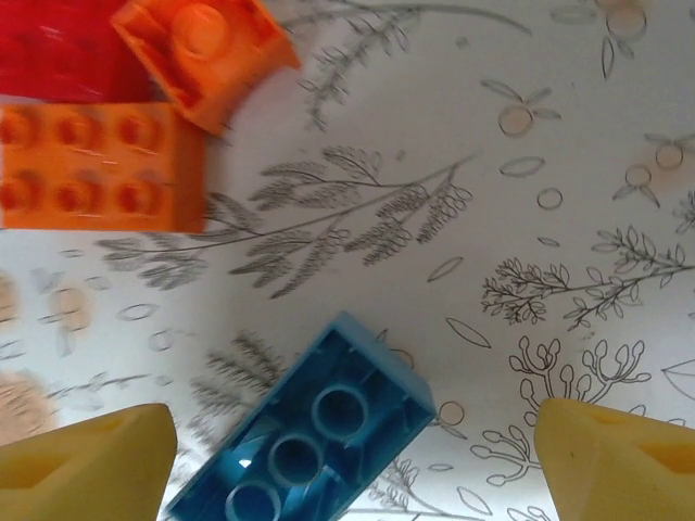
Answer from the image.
Give me the side offset to the orange lego at column 85, row 167, measured from the fingertips.
Answer: 0.067 metres to the left
How far must you still advance to be level with the blue lego at column 351, row 406?
Answer: 0.008 metres
How far must I push the gripper forward so the fingertips line up with the orange lego at column 85, row 167?
Answer: 0.035 metres
